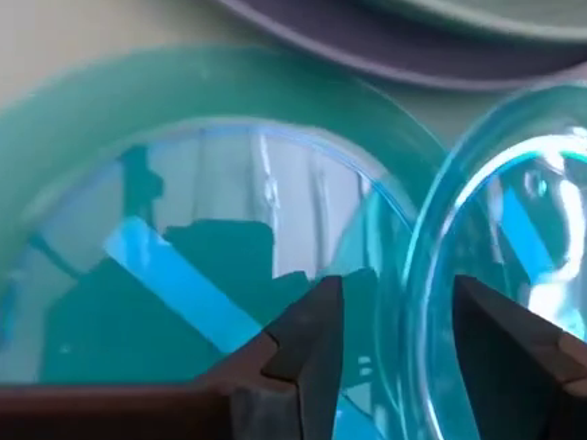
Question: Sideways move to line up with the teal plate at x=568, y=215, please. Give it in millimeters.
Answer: Right: 60 mm.

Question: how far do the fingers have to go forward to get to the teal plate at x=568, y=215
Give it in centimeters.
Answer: Roughly 4.2 cm.

